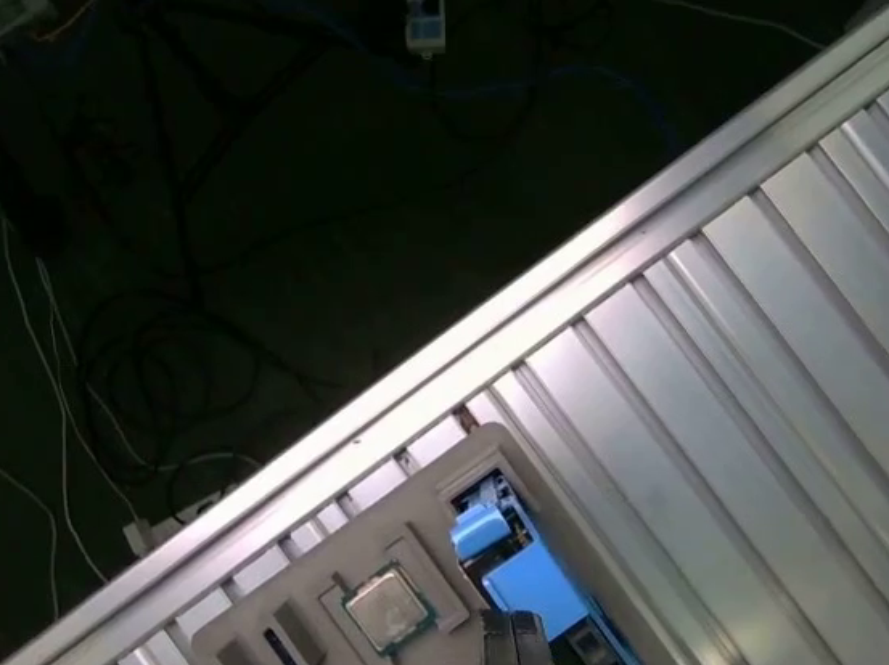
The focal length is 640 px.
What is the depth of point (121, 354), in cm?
120.6
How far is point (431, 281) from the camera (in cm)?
118.2
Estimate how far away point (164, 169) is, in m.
1.141
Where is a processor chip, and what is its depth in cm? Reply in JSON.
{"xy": [386, 609], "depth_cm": 32.3}
